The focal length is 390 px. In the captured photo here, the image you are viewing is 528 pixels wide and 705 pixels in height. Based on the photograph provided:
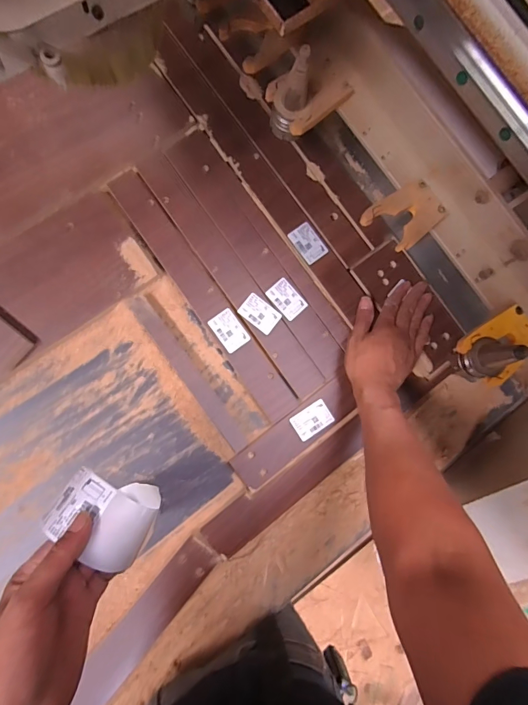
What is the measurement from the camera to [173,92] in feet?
2.051

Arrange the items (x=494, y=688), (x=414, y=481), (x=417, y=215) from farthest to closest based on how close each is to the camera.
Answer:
1. (x=417, y=215)
2. (x=414, y=481)
3. (x=494, y=688)

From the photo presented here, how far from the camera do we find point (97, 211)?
1.944 feet

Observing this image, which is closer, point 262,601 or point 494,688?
point 494,688

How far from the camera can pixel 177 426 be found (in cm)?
59.8

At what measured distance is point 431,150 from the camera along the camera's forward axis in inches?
19.46

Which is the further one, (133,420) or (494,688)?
(133,420)

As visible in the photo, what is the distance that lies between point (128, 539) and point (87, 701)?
0.498 meters

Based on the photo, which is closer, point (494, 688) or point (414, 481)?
point (494, 688)

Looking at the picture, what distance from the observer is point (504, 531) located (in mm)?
587

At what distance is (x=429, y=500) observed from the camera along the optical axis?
382 mm

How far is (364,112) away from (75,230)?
0.440m

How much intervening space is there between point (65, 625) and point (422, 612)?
0.297m

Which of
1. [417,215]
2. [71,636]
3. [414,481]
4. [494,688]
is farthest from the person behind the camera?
[417,215]

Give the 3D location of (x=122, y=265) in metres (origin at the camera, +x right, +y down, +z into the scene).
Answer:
(-0.215, -0.132, 0.592)

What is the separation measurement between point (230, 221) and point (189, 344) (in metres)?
0.206

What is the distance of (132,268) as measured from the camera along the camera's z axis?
0.593 meters

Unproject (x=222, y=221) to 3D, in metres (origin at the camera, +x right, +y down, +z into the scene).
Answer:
(-0.066, -0.208, 0.621)

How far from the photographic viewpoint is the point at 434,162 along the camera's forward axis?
1.627ft

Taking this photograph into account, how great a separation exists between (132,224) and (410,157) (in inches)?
16.07

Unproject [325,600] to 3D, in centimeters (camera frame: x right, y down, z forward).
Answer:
(20.6, 82.8, 130.6)

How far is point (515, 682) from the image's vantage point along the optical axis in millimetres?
207

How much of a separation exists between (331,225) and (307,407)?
298 millimetres
